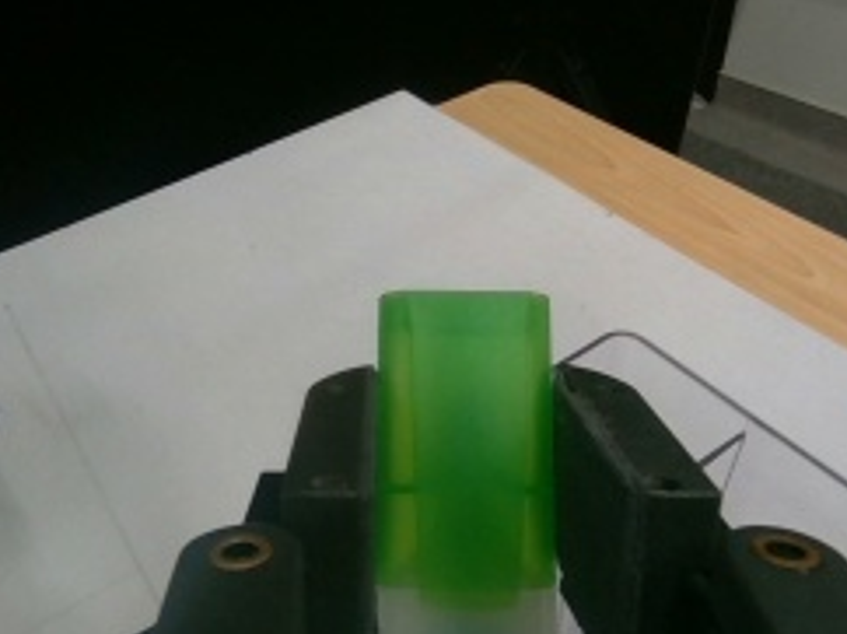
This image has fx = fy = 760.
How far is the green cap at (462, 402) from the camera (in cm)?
8.6
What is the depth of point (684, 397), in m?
0.32
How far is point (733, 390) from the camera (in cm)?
32.6
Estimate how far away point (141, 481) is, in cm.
31.4
